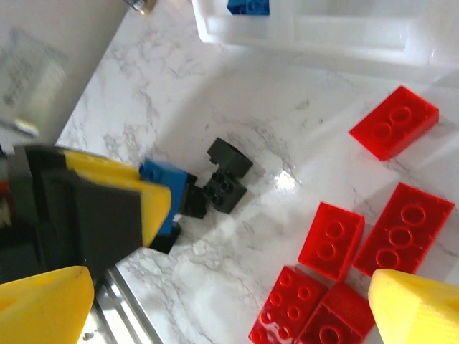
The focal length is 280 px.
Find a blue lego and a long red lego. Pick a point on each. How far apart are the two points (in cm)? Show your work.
Blue lego: at (163, 173), depth ≈ 20.1 cm
Long red lego: at (295, 295), depth ≈ 20.2 cm
Offset across the image ≈ 12.9 cm
Depth offset = 20.2 - 20.1 = 0.1 cm
Distance = √(offset across the image² + depth offset²) = √(12.9² + 0.1²) = 12.9 cm
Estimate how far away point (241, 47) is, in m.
0.34
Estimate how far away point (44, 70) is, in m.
0.12
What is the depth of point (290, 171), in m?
0.26
